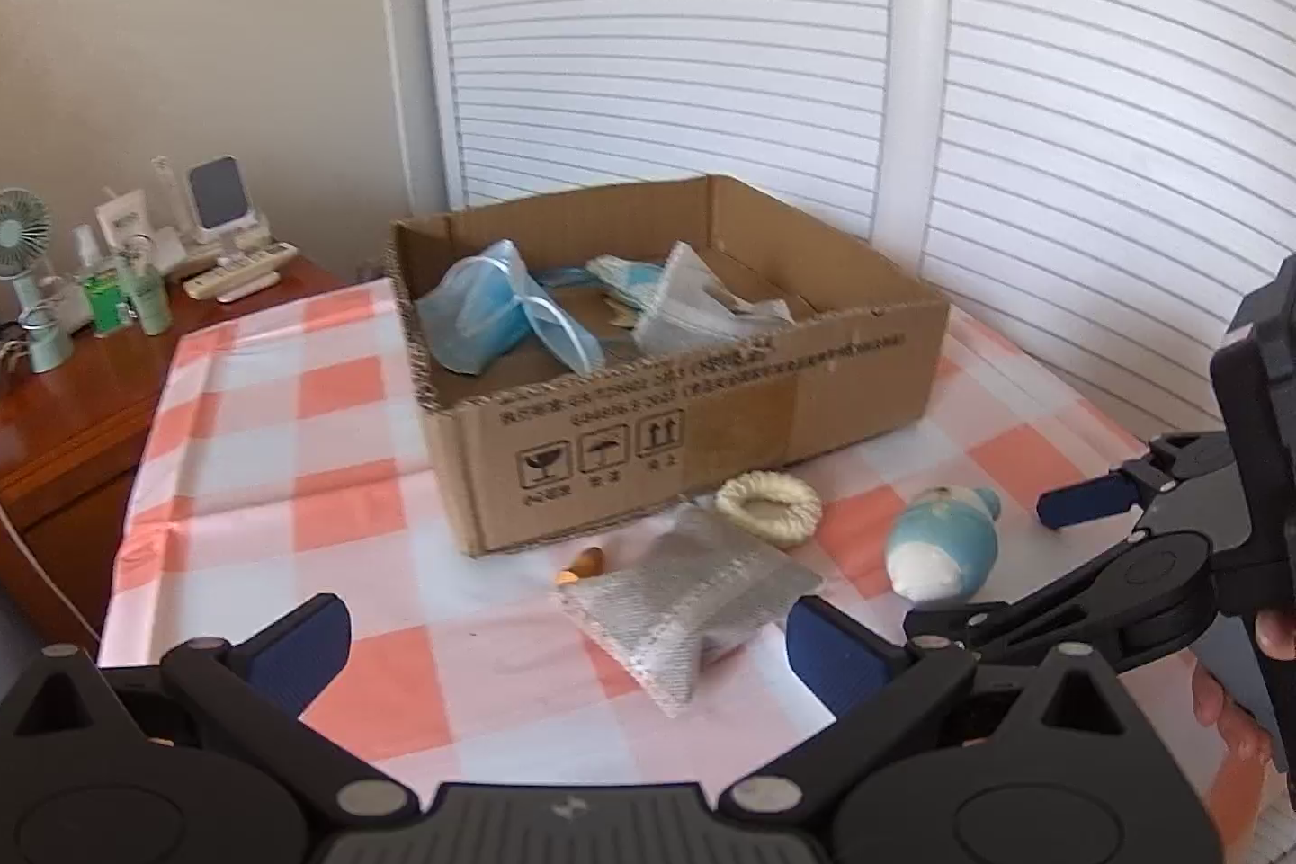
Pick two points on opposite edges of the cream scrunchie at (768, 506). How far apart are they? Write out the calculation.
Physical size ≈ 4.3 cm
Opposite edges: (727, 481), (817, 527)
Size in the image = sqrt((817 - 727)^2 + (527 - 481)^2) = 101 px
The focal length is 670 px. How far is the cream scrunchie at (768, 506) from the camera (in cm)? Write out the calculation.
Depth = focal length * physical size / size in the image = 670 * 4.3 / 101 = 28.5 cm
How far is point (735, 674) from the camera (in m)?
0.221
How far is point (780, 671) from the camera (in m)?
0.219
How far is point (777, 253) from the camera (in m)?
0.418
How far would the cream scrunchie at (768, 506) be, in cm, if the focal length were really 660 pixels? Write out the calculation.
Depth = focal length * physical size / size in the image = 660 * 4.3 / 101 = 28.1 cm
